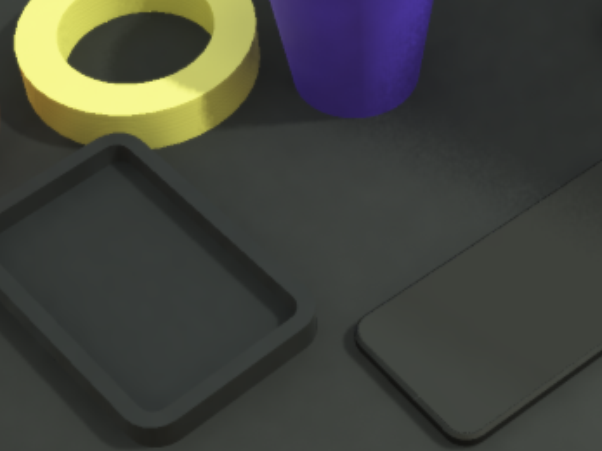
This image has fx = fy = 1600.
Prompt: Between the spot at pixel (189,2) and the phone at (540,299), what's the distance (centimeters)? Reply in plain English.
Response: As the crow flies, the spot at pixel (189,2) to the phone at (540,299) is 24.7 centimetres.

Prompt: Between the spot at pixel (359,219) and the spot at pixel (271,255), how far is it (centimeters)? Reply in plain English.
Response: The estimated distance from the spot at pixel (359,219) to the spot at pixel (271,255) is 5.1 centimetres.

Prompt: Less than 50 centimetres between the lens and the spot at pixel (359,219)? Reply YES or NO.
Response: NO.

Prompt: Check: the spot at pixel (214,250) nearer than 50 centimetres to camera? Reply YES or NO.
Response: NO.

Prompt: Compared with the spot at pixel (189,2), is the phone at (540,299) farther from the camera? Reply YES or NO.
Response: NO.

